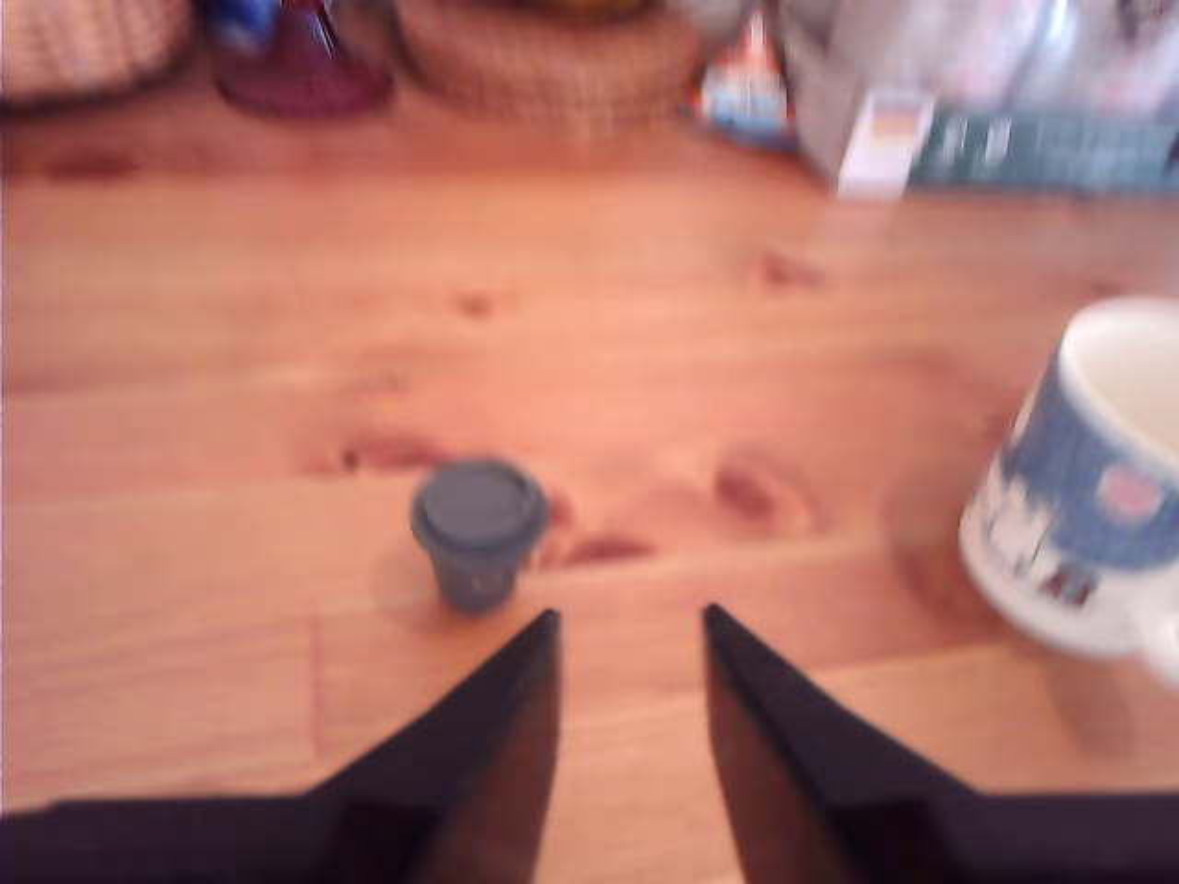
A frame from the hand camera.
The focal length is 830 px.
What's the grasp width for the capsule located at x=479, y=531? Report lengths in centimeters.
Best guess: 3.3 centimeters.
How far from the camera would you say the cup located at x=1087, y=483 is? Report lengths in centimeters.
It's roughly 22.7 centimeters from the lens.
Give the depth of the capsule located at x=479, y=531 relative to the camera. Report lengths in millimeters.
About 214 millimeters.
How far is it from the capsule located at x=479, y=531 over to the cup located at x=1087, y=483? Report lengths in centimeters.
16.4 centimeters
